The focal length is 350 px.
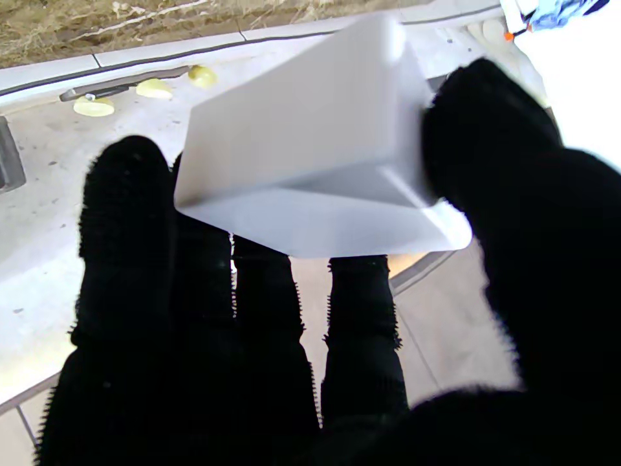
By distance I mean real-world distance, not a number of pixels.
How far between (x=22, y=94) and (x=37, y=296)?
0.25m

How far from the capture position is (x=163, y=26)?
465mm

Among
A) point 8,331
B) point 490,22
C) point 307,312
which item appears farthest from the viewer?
point 490,22

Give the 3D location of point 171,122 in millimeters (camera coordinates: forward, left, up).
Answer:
(470, 192, 152)

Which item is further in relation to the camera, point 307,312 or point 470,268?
point 470,268

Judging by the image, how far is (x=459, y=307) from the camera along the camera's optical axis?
0.62m

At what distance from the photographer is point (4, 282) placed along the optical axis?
0.33 meters

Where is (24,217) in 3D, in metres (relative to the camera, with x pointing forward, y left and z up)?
(0.354, 0.307, 0.016)

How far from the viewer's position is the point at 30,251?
345 millimetres

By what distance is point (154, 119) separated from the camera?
46.2cm

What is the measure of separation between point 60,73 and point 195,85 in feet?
0.57

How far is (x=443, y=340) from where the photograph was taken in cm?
58.7

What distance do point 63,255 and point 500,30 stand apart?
113.7 centimetres

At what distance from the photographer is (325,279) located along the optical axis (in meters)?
0.50

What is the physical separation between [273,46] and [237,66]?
0.09m

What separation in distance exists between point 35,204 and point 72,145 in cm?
8.4

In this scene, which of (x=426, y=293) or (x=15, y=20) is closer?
(x=15, y=20)

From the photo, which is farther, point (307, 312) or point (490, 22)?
point (490, 22)

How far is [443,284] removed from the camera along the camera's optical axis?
2.029 ft

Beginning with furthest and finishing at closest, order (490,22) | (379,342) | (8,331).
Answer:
1. (490,22)
2. (8,331)
3. (379,342)

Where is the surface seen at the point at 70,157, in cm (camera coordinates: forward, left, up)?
(39.4, 28.5, 8.9)

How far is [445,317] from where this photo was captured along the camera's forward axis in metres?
0.60
